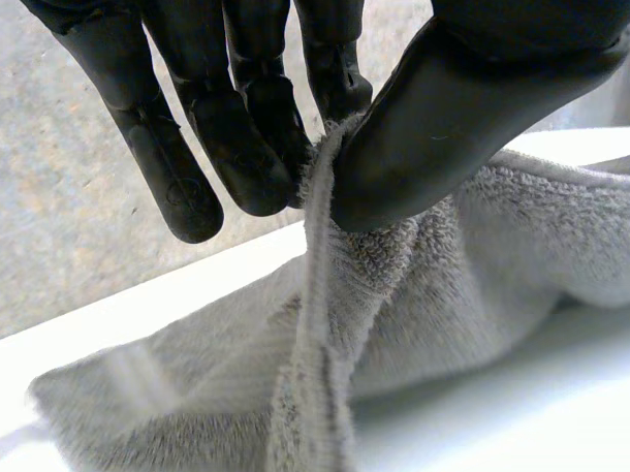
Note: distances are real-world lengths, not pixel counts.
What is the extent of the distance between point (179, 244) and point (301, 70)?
0.33 metres

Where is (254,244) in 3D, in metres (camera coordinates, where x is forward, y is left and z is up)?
(0.620, 0.092, -0.013)

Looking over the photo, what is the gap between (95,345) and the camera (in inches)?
16.83

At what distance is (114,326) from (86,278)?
110 millimetres

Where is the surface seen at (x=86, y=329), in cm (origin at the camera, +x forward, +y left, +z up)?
(46.6, 26.5, -10.9)

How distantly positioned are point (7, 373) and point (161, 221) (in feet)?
0.80

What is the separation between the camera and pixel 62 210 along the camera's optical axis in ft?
1.65

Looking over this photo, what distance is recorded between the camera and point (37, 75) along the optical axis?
46.9 centimetres

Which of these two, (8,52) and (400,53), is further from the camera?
(400,53)

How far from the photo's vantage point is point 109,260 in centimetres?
54.0

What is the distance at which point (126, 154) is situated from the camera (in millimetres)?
531

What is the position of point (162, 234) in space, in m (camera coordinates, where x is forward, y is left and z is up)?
(0.569, 0.214, 0.001)

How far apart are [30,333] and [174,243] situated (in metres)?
0.20

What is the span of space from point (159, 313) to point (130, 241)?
0.14m

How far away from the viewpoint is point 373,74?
2.315ft

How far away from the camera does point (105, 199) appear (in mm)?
526

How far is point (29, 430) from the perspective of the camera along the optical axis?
0.32 meters

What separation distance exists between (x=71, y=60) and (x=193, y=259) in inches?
11.63

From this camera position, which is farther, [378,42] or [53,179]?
[378,42]

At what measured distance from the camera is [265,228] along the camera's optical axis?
0.65 meters

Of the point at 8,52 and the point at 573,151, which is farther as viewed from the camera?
the point at 573,151
